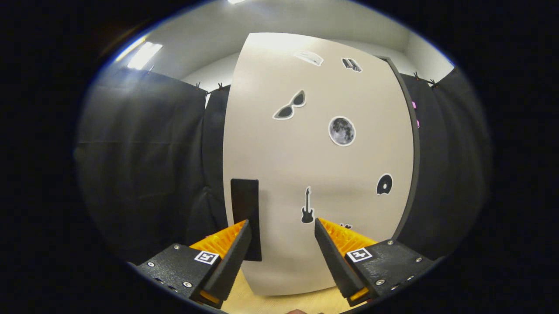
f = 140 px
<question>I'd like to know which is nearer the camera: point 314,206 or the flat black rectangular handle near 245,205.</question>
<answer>The flat black rectangular handle near 245,205.</answer>
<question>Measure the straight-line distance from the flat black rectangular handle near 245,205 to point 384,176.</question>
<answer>The distance is about 21.3 centimetres.</answer>
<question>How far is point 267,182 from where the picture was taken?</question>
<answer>About 17.8 centimetres from the camera.</answer>
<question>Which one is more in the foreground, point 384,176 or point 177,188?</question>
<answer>It looks like point 384,176 is nearer.</answer>
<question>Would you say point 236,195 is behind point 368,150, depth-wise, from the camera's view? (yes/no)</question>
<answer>no</answer>
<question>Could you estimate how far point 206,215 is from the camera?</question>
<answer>Estimated at 87.5 centimetres.</answer>
